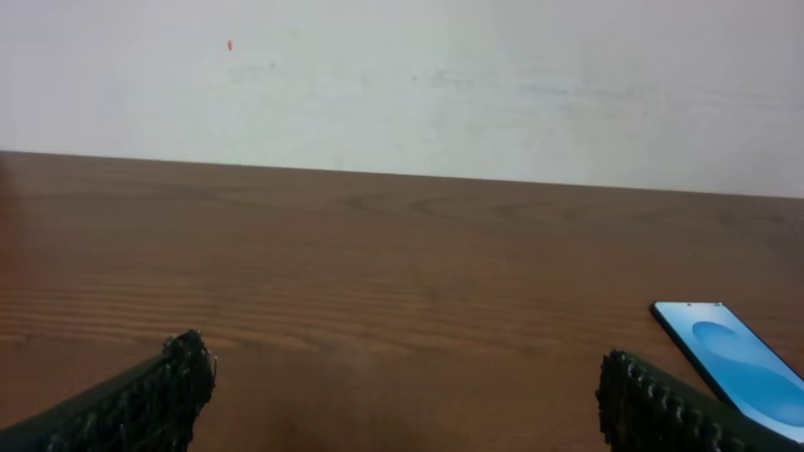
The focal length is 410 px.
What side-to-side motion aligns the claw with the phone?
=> Right: 26.8 cm
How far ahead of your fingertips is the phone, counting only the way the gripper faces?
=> 16.0 cm
